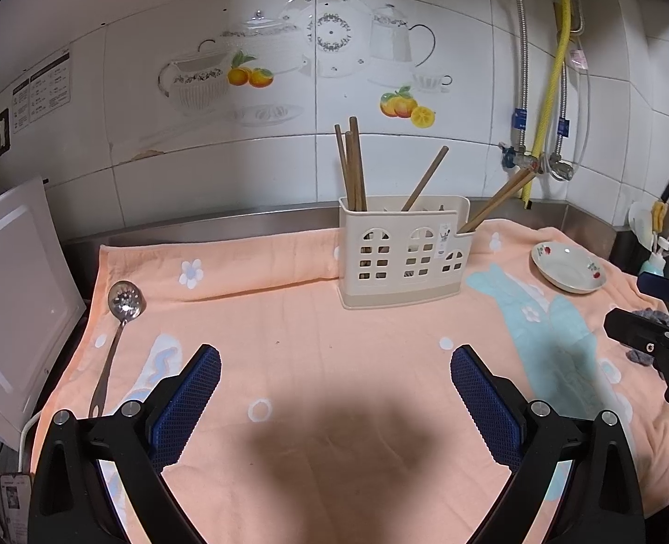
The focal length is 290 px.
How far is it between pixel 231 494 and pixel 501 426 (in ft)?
0.74

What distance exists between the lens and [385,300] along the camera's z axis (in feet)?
1.30

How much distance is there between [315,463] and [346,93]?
1.498 ft

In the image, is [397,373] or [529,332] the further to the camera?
[529,332]

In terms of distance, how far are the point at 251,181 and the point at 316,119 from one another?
13.3 cm

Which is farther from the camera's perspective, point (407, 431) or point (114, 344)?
point (114, 344)

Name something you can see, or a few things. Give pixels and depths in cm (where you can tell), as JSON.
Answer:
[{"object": "white appliance", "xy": [2, 292]}, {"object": "peach towel", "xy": [314, 338], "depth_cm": 34.8}, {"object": "cream holder", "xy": [403, 254], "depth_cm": 36.3}]

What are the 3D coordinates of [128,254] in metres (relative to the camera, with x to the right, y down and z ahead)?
(-0.319, -0.025, 0.360)

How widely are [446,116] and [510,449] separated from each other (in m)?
0.49

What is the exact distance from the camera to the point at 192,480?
0.592 feet

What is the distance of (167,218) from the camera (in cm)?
39.7

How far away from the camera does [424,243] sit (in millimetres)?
358

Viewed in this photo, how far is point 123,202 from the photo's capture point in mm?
362

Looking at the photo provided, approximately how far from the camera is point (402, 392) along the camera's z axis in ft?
0.91

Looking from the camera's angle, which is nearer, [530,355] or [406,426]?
[406,426]

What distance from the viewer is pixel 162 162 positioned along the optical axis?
352 millimetres

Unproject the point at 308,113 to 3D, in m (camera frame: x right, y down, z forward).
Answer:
(-0.038, -0.229, 0.369)

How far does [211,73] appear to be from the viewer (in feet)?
1.00
